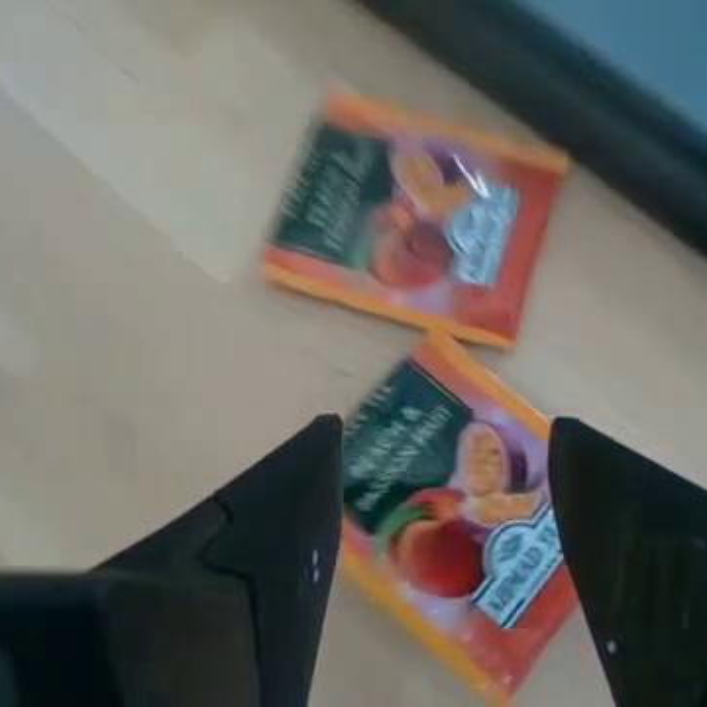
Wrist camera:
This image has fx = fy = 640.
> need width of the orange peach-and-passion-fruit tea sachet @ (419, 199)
7 centimetres
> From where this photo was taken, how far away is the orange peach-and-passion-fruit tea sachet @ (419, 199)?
18 centimetres
